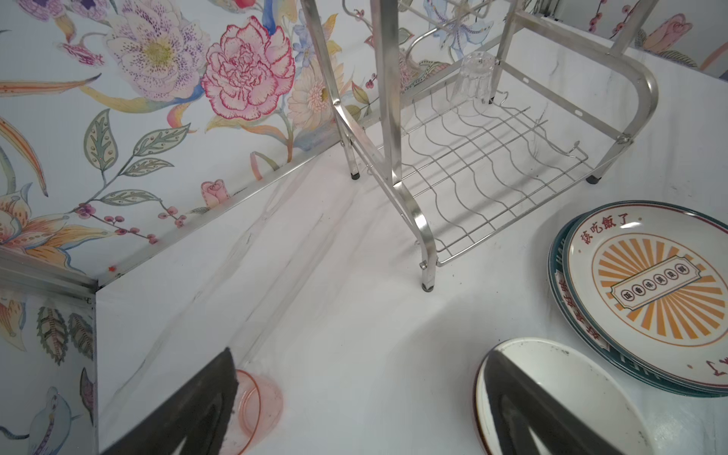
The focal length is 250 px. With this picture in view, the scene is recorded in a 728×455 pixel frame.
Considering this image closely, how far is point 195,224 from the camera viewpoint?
505mm

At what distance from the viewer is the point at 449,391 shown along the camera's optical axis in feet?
0.98

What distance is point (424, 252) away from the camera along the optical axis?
0.27m

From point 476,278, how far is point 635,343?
0.17 m

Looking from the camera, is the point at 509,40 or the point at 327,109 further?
the point at 327,109

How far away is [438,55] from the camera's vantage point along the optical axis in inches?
24.03

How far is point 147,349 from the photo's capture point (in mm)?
381

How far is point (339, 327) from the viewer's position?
0.35m

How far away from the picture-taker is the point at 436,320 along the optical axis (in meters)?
0.34

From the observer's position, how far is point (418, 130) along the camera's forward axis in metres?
0.51

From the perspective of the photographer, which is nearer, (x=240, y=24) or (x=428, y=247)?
(x=428, y=247)

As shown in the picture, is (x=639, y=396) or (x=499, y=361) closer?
(x=499, y=361)

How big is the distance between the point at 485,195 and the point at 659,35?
0.57 meters

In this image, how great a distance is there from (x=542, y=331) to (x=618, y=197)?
23.8 centimetres

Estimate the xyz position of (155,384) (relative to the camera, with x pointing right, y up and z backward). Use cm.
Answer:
(-28.5, -21.3, -35.5)

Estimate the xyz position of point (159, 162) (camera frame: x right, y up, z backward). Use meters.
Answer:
(-0.330, 0.090, -0.421)

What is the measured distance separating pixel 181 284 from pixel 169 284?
0.92 inches

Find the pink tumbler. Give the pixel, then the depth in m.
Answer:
(256, 410), 0.322 m
